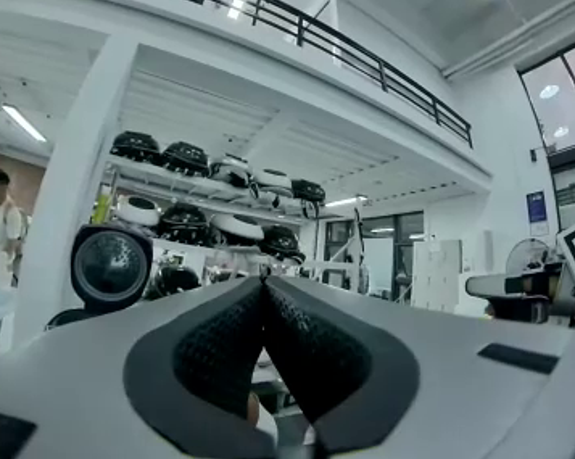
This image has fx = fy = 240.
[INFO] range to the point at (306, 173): 4.17 m
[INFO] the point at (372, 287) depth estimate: 5.91 m
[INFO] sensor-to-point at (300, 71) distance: 1.72 m
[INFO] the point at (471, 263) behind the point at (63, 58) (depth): 2.33 m
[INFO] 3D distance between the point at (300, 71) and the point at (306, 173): 2.49 m
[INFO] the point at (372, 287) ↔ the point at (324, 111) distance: 4.98 m
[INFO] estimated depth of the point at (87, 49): 1.10 m
